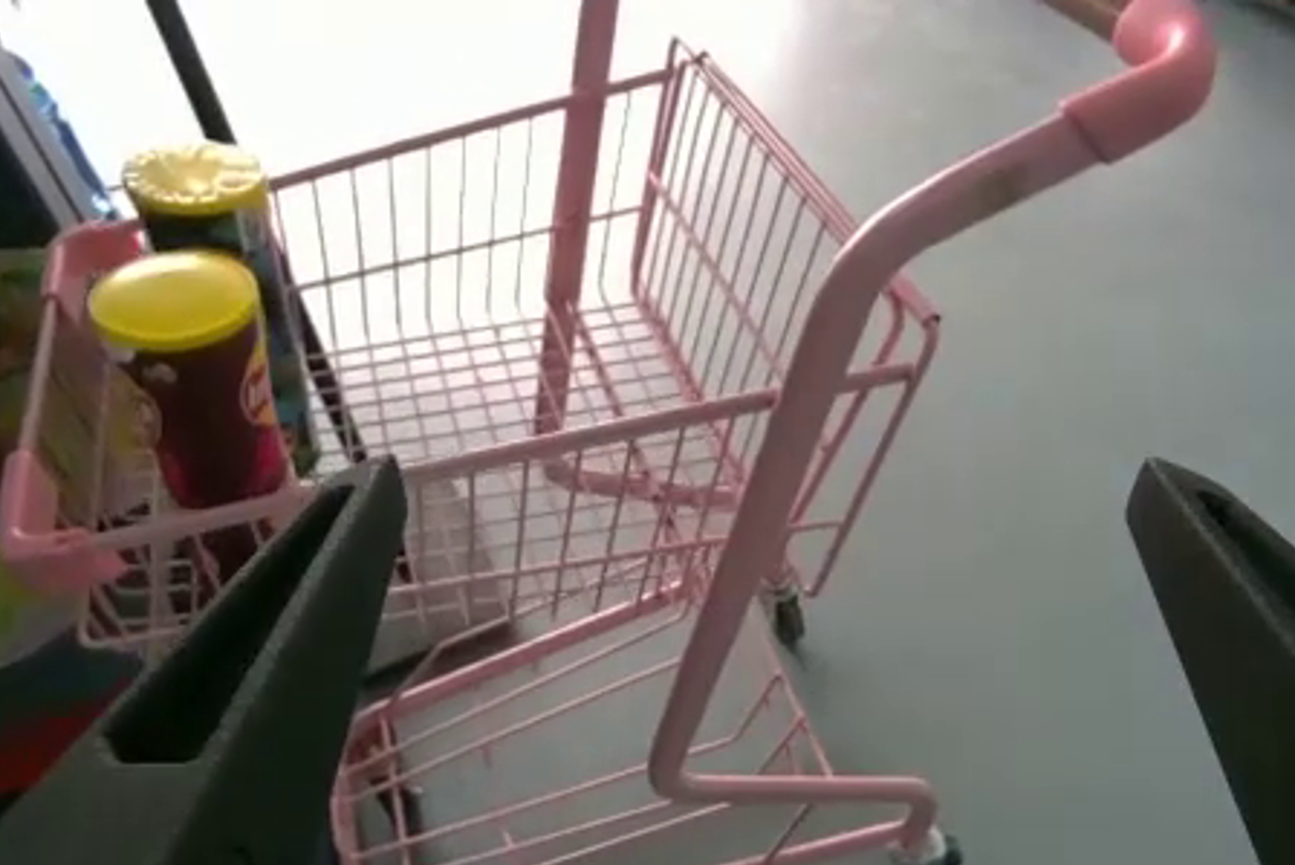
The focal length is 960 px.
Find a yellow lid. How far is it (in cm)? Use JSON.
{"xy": [177, 299], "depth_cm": 41.7}
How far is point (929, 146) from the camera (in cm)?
217.0
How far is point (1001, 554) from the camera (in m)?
1.361
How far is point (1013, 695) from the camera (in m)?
1.219
